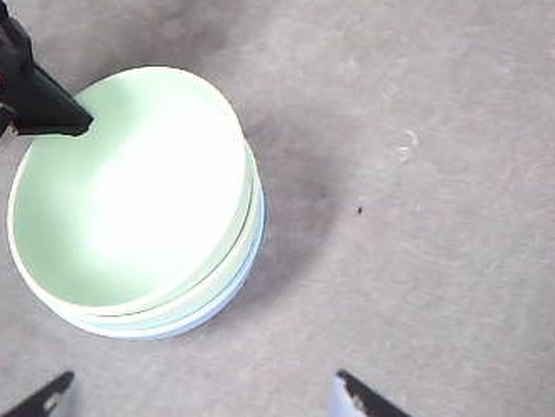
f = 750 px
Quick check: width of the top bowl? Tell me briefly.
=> The top bowl: about 136 mm.
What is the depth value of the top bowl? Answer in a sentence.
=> The top bowl sits about 431 mm away.
